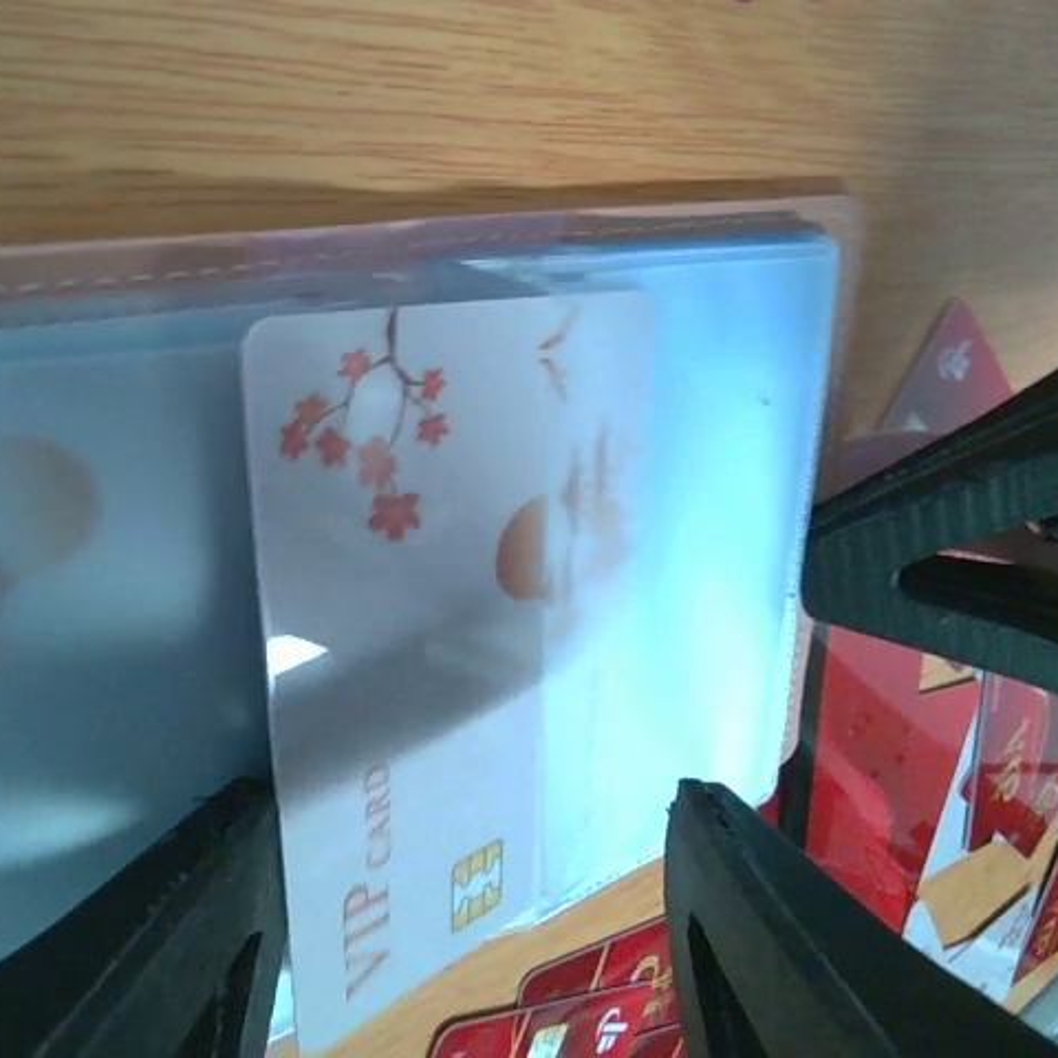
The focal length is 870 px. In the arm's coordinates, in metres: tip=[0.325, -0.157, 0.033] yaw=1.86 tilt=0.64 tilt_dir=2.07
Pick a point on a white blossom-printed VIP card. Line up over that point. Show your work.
White blossom-printed VIP card: pixel (417, 479)
Spot straight below the gripper: (428, 782)
Offset right in the picture ~ 0.000 m
Offset up in the picture ~ 0.038 m
Picture right, in the arm's axes = (cos(yaw), sin(yaw)) = (cos(1.86), sin(1.86)) = (-0.285, 0.958)
Picture up, in the arm's axes = (-sin(yaw), cos(yaw)) = (-0.958, -0.285)
Move = offset right * picture right + offset up * picture up = 0.000 * (-0.285, 0.958) + 0.038 * (-0.958, -0.285) = (-0.036, -0.011) m
Target = tip + move = (0.325, -0.157) + (-0.036, -0.011) = (0.289, -0.168) m
Distance to move = sqrt((-0.036)**2 + (-0.011)**2) = 0.038 m
Lined up already (within 0.02 m)? 0.038 >= 0.02, so no
